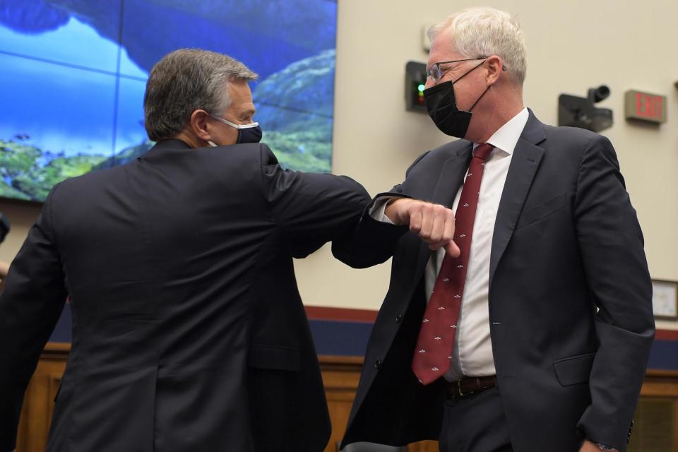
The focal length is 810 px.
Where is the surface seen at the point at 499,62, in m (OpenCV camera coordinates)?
(0.41, -0.41, 2.05)

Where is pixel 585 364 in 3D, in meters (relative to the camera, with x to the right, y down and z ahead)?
(0.52, 0.29, 1.71)

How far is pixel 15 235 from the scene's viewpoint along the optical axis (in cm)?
382

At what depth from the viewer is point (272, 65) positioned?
4445 millimetres

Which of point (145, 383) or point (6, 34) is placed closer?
point (145, 383)

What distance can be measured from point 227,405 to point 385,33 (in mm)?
3613

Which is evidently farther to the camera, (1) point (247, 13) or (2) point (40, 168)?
(1) point (247, 13)

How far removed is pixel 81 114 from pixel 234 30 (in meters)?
0.99

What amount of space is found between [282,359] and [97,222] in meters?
0.50

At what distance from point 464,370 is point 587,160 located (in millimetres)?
540

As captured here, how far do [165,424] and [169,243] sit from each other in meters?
0.37

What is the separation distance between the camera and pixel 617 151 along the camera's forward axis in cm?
537

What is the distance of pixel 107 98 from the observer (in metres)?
3.96

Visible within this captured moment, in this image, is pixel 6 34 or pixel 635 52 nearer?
pixel 6 34

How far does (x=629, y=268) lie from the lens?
1.69 metres

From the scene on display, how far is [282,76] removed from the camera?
14.6 feet

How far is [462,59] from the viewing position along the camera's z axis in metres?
2.05

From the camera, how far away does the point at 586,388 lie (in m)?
1.70

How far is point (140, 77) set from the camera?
4.07 meters

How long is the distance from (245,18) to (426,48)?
1.18 meters

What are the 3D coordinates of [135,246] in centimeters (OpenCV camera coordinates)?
(-43, 4, 170)

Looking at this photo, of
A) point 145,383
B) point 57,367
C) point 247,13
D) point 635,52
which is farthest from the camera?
point 635,52

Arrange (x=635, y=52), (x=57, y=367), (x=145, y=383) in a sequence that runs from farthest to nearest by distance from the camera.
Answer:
(x=635, y=52) → (x=57, y=367) → (x=145, y=383)
